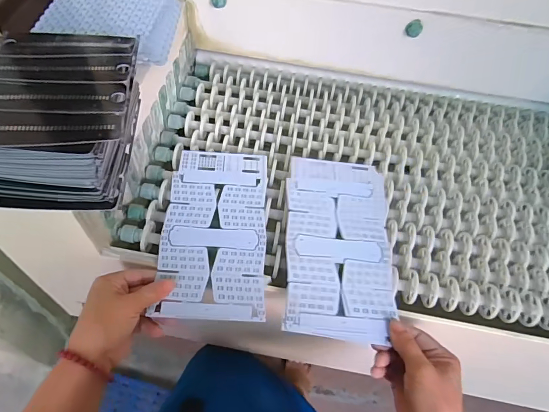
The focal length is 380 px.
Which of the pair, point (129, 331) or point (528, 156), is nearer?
point (129, 331)

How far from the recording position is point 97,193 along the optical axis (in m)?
0.381

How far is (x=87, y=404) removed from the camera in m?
0.351

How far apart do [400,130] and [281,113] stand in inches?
7.74

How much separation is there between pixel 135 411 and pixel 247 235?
978 mm

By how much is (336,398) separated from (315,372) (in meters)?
0.102

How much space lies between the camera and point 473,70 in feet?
2.626

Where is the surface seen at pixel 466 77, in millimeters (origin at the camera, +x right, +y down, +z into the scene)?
(395, -265, 815)

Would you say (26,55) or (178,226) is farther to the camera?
(178,226)

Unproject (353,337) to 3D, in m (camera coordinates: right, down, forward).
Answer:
(0.085, 0.145, 0.427)

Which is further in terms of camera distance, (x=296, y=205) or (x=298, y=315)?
(x=296, y=205)

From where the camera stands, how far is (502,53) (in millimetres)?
750

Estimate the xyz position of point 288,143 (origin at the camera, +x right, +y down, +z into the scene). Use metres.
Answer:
(0.020, -0.096, 0.595)

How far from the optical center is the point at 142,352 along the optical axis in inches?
53.51

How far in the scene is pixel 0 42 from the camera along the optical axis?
38.3 centimetres

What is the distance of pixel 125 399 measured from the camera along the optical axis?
118.9cm

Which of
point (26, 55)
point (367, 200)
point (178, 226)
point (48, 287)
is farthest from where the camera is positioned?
point (48, 287)

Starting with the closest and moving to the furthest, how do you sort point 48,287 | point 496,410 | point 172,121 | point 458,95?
1. point 172,121
2. point 458,95
3. point 48,287
4. point 496,410

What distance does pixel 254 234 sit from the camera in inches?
19.03

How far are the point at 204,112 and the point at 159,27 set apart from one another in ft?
0.461

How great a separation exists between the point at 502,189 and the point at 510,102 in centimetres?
23.1

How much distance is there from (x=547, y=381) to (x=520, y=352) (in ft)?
0.205

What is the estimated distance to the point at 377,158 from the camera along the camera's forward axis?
609 millimetres
